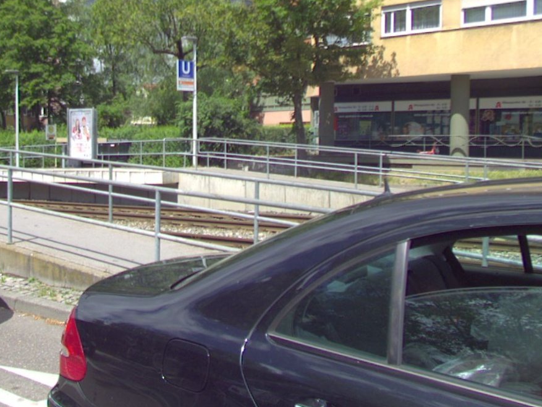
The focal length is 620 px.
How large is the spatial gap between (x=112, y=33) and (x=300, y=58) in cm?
1325

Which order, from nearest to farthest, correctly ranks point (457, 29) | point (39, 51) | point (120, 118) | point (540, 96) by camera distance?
point (457, 29)
point (540, 96)
point (39, 51)
point (120, 118)

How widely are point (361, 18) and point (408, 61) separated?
3.71 m

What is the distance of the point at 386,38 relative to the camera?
27.4 meters

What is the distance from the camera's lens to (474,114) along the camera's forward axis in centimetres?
2994

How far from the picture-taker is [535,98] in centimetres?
2830

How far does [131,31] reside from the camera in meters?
36.6

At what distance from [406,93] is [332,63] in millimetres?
4309

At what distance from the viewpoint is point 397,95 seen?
30908mm

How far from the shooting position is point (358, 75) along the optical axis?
24.9m

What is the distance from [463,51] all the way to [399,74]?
8.60 ft

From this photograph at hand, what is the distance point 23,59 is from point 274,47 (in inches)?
1192

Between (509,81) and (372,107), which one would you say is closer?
(509,81)

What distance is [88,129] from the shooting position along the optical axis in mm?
21684

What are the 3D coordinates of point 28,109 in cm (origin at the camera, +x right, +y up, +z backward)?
(-1914, 712, -4612)

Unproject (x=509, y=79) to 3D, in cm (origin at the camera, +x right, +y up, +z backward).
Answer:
(1011, 529, -2886)

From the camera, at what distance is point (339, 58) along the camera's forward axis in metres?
25.8

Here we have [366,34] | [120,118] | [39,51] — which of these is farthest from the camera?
[120,118]

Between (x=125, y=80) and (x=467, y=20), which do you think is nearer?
(x=467, y=20)

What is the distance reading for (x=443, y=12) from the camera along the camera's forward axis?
2607 centimetres

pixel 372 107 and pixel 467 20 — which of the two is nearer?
pixel 467 20

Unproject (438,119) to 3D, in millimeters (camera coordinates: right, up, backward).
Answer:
(7636, 3870, -30681)

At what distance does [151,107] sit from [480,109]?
3435cm
